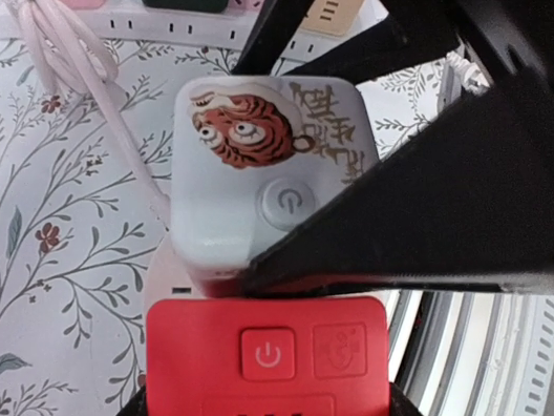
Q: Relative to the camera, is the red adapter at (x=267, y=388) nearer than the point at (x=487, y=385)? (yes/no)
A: Yes
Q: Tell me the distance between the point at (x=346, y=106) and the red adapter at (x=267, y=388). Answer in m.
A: 0.076 meters
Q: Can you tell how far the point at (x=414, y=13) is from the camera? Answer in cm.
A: 9.0 centimeters
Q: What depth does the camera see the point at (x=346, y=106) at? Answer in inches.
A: 3.8 inches
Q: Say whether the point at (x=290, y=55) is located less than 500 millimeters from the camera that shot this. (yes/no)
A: Yes
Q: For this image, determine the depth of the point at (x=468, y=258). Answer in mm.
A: 33 millimeters
